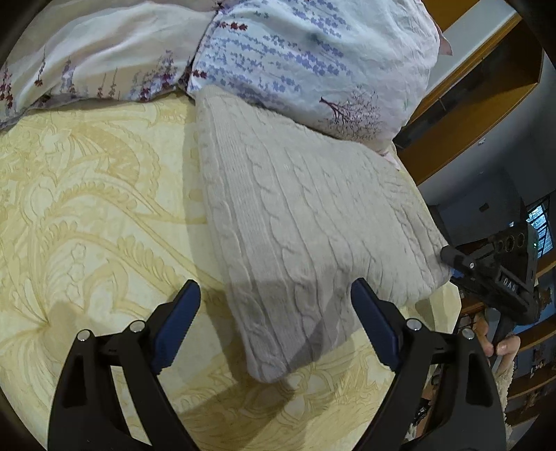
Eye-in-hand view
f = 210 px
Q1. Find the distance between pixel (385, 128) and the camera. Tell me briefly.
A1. In camera coordinates, pixel (385, 128) has a depth of 11.5 in.

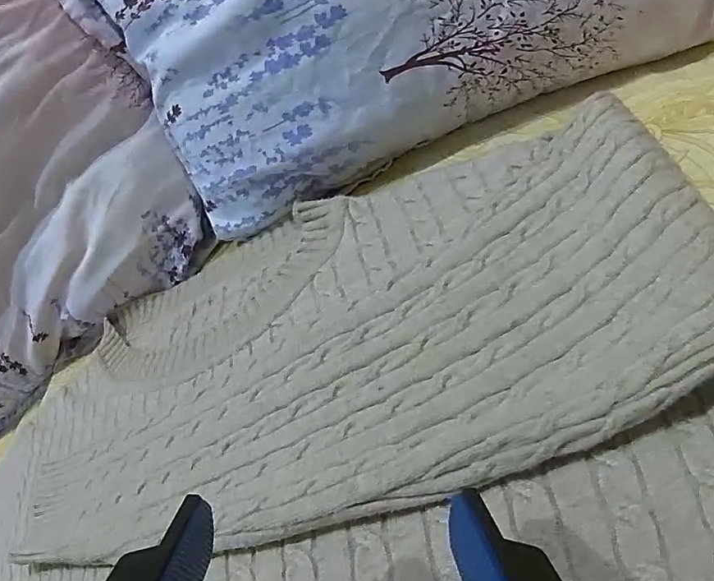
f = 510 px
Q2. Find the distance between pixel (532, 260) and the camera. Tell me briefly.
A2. In camera coordinates, pixel (532, 260) has a depth of 7.3 in.

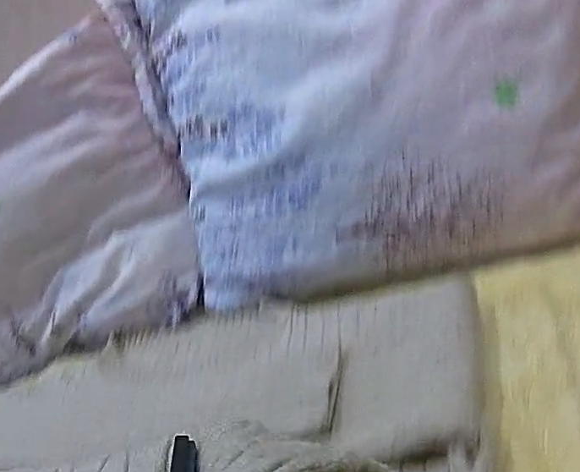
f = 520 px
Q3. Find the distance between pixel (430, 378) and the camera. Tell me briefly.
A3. In camera coordinates, pixel (430, 378) has a depth of 11.0 in.

